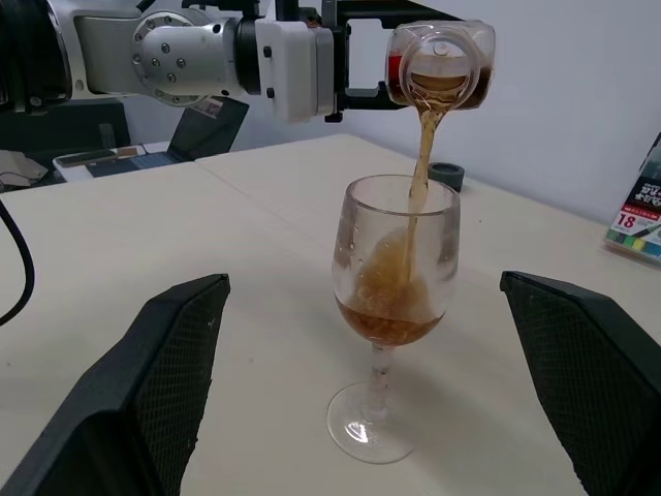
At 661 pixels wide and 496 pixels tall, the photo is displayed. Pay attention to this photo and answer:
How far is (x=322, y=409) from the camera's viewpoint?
302 millimetres

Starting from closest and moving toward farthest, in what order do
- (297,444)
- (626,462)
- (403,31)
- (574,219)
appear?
(626,462) < (403,31) < (297,444) < (574,219)

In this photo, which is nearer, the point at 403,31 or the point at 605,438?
the point at 605,438

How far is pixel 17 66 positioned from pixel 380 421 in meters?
0.33

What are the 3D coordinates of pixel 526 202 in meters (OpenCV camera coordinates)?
(0.332, -0.075, 0.673)

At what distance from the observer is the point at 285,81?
0.21 m

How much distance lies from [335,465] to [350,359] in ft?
0.32

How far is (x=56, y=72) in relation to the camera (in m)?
0.25

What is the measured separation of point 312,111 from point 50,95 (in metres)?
0.17

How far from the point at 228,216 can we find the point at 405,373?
1.164 ft

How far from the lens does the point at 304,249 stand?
1.661 feet

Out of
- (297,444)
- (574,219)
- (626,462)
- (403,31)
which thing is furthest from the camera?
(574,219)

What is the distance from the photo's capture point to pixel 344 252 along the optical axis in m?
0.23

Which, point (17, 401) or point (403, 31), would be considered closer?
point (403, 31)

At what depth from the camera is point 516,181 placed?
0.71 m

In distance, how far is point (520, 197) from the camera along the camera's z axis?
0.69 m

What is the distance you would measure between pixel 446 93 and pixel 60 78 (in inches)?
9.23

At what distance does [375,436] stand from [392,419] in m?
0.02

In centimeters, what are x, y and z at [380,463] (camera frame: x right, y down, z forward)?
(3.6, 14.3, 26.7)

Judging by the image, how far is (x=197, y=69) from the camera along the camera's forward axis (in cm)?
25.9

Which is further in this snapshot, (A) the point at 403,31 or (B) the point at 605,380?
(A) the point at 403,31

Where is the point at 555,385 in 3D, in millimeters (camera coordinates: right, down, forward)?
(46, 28, 81)

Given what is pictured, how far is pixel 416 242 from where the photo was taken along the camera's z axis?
8.41 inches
